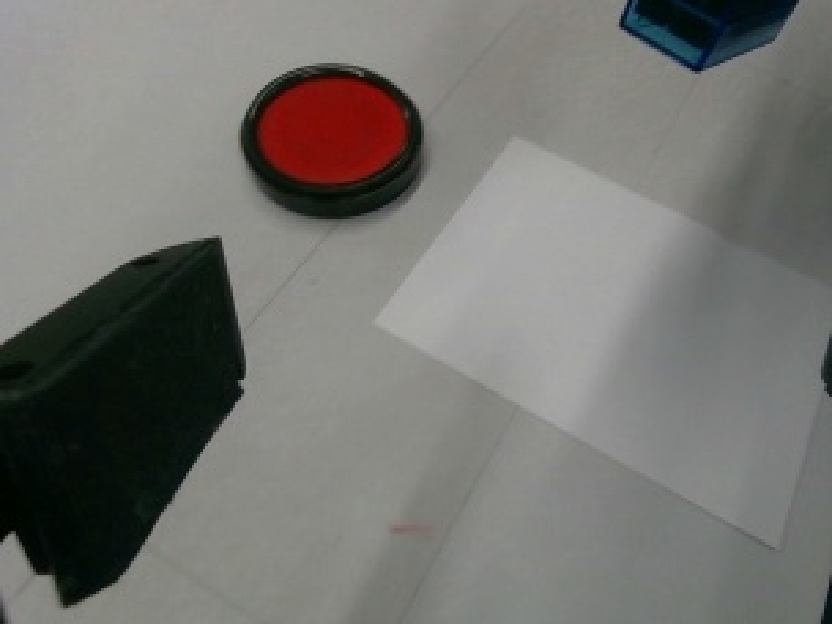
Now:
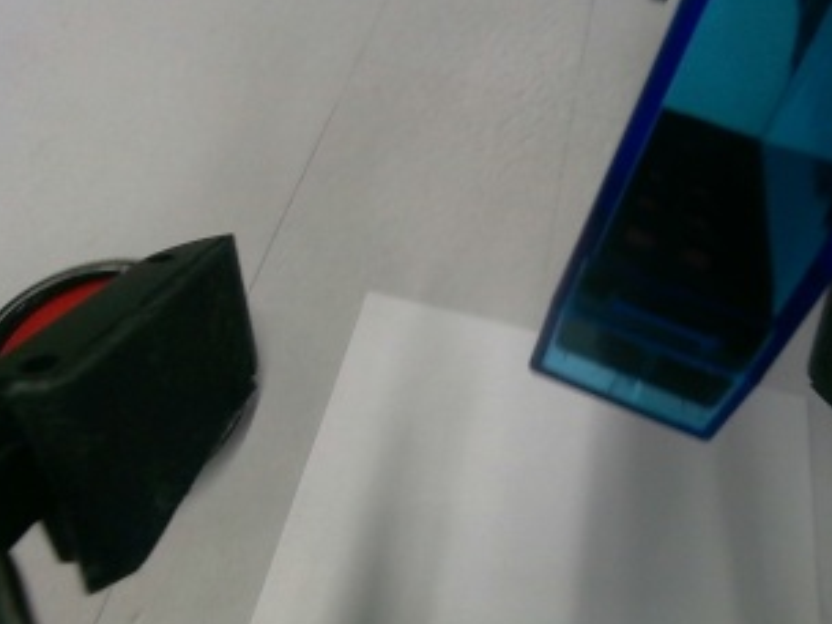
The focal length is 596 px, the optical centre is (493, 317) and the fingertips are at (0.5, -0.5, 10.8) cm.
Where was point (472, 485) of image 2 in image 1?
[556, 275]
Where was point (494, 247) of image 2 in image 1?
[619, 130]
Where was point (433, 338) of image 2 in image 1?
[555, 177]
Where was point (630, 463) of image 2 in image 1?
[690, 271]
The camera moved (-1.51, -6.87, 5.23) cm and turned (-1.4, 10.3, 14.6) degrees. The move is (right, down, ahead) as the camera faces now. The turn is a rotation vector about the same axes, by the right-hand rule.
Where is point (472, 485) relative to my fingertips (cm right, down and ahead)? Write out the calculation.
In image 1: (556, 275)
Lens distortion: small
With the camera's turn undone = (556, 275) rotated by (1.4, -10.3, -14.6) degrees = (435, 260)
Parallax in y = 260 - 485 = -225 px
Pixels from centre = 260 - 317 = -57 px
Depth = (focal length · move down - pixels from centre · move ahead) / parallax = (596 · (-6.87) - (-57) · 5.23) / (-225) = (-4094.52 - (-298.11)) / (-225) = -3796.41 / (-225) = 16.9 cm
Right of the camera = (x - centre x) · depth / focal length = (472 - 493) · 16.9 / 596 = -0.6 cm
Down from the camera = (y - centre y) · depth / focal length = (485 - 317) · 16.9 / 596 = 4.8 cm
From the fingertips = (right, down, depth) - fingertips = (-0.6, 4.8, 16.9) - (0.5, -0.5, 10.8) = (-1.1, 5.3, 6.1) cm
Between the fingers? no
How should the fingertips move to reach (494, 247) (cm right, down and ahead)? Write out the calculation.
In image 1: (619, 130)
Lens distortion: small
With the camera's turn undone = (619, 130) rotated by (1.4, -10.3, -14.6) degrees = (459, 105)
Parallax in y = 105 - 247 = -142 px
Pixels from centre = 105 - 317 = -212 px
Depth = (focal length · move down - pixels from centre · move ahead) / parallax = (596 · (-6.87) - (-212) · 5.23) / (-142) = (-4094.52 - (-1108.76)) / (-142) = -2985.76 / (-142) = 21.0 cm
Right of the camera = (x - centre x) · depth / focal length = (494 - 493) · 21.0 / 596 = 0.0 cm
Down from the camera = (y - centre y) · depth / focal length = (247 - 317) · 21.0 / 596 = -2.5 cm
From the fingertips = (right, down, depth) - fingertips = (0.0, -2.5, 21.0) - (0.5, -0.5, 10.8) = (-0.5, -2.0, 10.2) cm
Between the fingers? no
